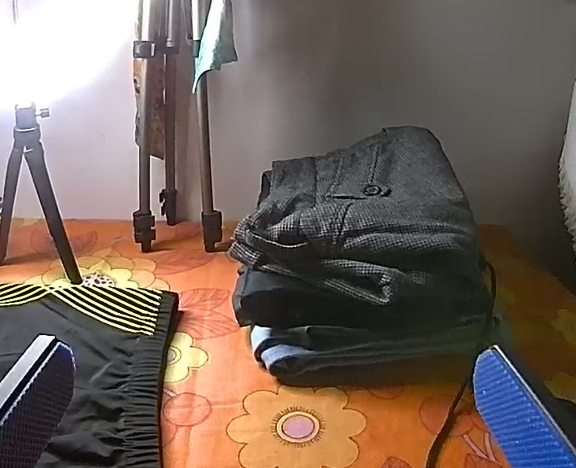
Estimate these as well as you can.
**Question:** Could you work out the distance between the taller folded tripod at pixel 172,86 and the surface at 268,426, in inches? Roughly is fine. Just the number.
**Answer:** 16

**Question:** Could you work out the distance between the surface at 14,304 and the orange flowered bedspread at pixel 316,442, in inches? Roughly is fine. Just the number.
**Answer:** 13

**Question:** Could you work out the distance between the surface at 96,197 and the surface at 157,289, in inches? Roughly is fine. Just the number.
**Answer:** 10

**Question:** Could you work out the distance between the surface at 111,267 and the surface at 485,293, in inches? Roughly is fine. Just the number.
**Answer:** 16

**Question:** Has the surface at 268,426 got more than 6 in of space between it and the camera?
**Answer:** Yes.

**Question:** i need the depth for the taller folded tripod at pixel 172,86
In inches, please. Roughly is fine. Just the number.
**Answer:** 22

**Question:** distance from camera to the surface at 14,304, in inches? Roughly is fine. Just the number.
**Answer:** 18

